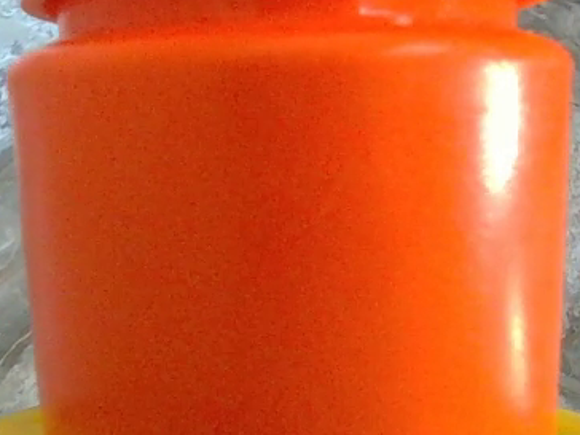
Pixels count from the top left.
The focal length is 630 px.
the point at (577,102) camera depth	47.4 cm.
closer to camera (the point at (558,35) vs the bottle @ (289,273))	The bottle @ (289,273).
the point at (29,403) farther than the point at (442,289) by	29.4 cm.
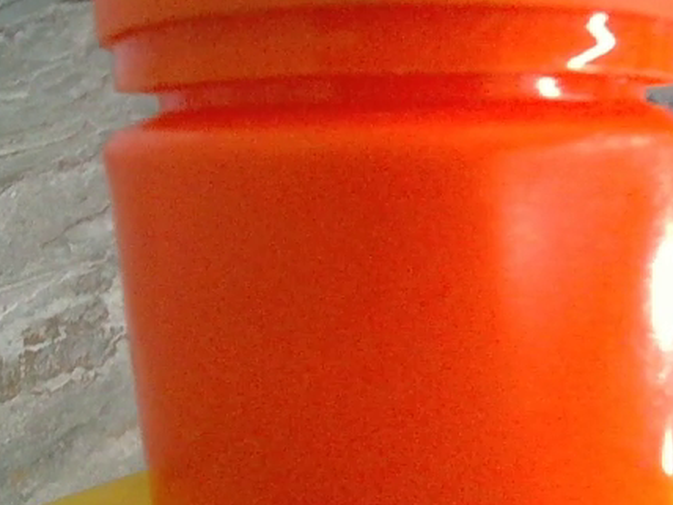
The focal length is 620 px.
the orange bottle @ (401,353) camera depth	4.7 cm.
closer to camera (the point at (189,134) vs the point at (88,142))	The point at (189,134).
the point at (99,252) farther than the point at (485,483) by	38.1 cm.
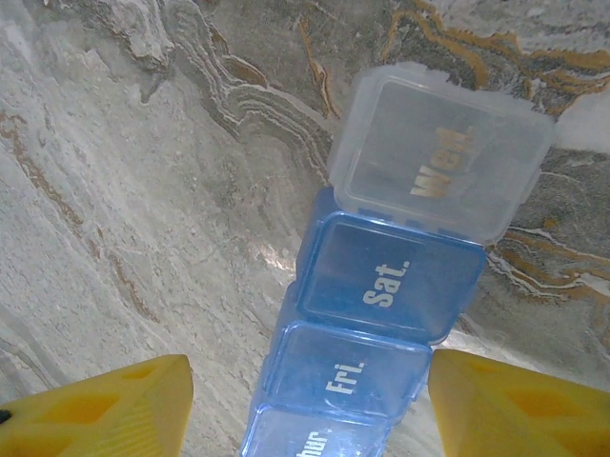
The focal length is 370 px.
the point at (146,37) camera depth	12.3 cm.
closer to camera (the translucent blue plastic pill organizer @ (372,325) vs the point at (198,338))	The translucent blue plastic pill organizer @ (372,325).
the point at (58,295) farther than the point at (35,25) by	4.2 cm.
